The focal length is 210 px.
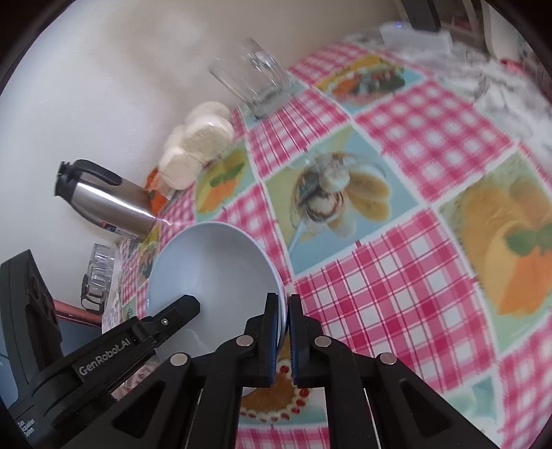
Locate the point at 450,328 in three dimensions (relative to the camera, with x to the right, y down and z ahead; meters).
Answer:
(0.107, 0.053, 0.093)

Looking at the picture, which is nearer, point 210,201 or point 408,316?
point 408,316

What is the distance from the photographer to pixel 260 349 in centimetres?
7.6

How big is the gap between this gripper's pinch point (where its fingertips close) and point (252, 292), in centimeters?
3.2

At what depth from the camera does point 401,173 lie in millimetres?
142

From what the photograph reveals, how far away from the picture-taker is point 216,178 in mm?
294

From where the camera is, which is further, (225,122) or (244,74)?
(225,122)

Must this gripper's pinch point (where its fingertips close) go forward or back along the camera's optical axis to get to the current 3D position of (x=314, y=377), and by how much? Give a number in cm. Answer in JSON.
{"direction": "back", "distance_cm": 6.6}

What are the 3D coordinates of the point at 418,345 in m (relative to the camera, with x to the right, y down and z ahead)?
(0.088, 0.065, 0.102)

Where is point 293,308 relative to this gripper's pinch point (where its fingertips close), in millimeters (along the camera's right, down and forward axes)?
(5, -4, -26)

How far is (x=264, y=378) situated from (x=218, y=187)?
0.266m

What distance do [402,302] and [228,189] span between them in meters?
0.235

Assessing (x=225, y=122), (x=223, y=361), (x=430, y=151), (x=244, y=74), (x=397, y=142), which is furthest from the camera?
(x=225, y=122)

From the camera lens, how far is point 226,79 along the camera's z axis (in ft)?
0.776

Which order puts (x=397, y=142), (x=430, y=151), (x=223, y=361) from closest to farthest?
(x=223, y=361) < (x=430, y=151) < (x=397, y=142)

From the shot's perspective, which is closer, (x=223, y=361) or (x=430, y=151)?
(x=223, y=361)

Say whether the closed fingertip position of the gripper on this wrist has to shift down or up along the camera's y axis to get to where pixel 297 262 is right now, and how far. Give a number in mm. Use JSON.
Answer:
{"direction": "up", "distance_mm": 21}

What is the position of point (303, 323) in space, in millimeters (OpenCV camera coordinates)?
(11, 36, 93)

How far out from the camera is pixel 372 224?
0.147 m

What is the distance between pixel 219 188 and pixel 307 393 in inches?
10.39

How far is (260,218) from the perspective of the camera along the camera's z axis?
8.51 inches

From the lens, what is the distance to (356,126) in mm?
179

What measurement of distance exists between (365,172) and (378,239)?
2.36 inches

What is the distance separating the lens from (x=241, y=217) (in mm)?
235

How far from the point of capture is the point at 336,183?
0.573 ft

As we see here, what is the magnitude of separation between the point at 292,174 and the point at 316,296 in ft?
0.405

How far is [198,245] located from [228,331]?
0.233 feet
